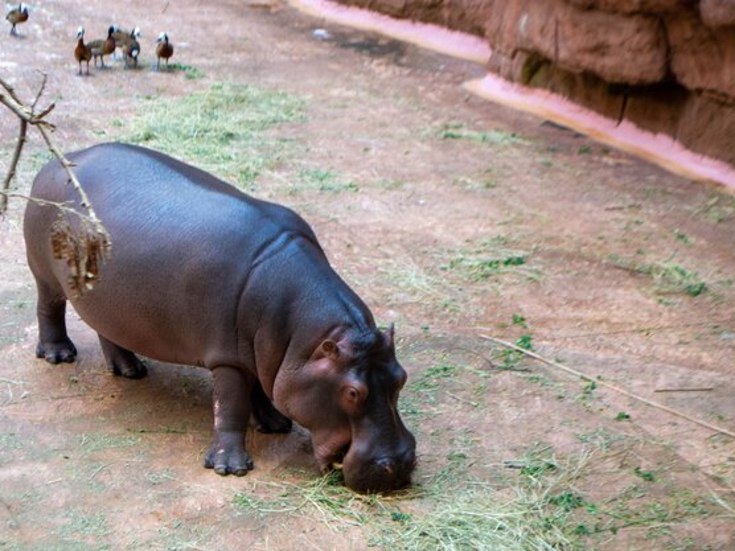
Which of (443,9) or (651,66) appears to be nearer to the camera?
(651,66)

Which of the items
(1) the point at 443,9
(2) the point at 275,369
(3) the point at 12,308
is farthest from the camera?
(1) the point at 443,9

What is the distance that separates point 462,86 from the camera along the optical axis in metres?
10.4

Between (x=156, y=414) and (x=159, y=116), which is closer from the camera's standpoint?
(x=156, y=414)

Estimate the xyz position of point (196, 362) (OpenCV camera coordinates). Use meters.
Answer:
(-0.73, 0.37, 4.35)

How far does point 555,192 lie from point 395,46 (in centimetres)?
431

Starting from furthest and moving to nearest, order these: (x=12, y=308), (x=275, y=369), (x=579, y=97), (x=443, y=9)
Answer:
(x=443, y=9), (x=579, y=97), (x=12, y=308), (x=275, y=369)

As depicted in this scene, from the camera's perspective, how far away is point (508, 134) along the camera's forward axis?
9063mm

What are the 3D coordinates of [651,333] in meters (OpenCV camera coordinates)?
(1.55, 0.32, 5.63)

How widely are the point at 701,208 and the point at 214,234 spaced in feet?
15.1

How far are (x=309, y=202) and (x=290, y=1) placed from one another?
21.9 ft

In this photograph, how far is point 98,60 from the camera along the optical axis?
10498 millimetres

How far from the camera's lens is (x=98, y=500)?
13.0 feet

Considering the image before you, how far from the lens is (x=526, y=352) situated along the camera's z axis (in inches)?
209

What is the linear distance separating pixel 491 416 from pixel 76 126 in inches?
199

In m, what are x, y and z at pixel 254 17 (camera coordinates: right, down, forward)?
(-1.38, -3.15, 12.55)

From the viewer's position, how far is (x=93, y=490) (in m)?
4.02

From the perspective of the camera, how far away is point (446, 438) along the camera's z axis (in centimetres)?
452

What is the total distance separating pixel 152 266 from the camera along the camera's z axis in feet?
14.1

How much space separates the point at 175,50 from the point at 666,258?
20.8 feet

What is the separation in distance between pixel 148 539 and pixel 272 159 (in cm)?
459

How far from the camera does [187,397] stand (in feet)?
15.7

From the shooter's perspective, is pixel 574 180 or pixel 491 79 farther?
pixel 491 79
